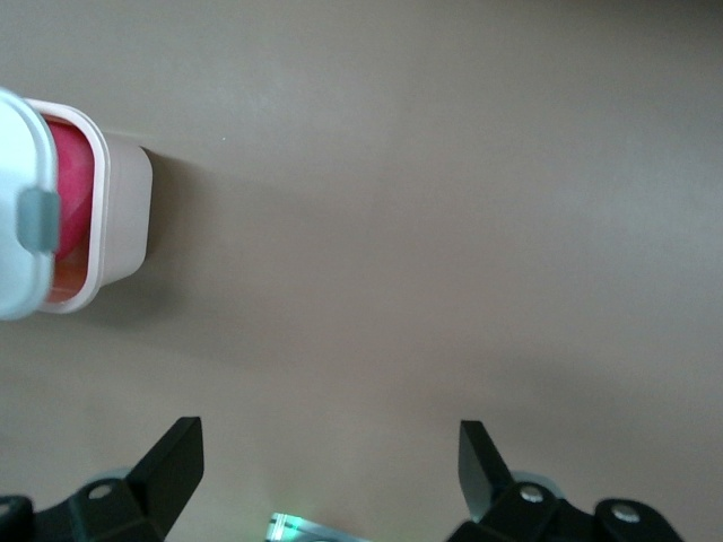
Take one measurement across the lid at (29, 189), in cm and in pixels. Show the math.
True size ≈ 22.0 cm
Endpoints: (29, 106), (29, 312)
Apparent size = 312 − 106 = 206 px
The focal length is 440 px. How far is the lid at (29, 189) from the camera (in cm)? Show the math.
Distance from the camera = focal length × true size / apparent size = 440 × 22.0 / 206 = 47.0 cm
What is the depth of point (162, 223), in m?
0.626
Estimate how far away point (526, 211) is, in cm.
57.4
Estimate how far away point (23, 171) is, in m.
0.445
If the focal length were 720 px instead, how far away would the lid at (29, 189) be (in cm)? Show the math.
Distance from the camera = focal length × true size / apparent size = 720 × 22.0 / 206 = 76.9 cm
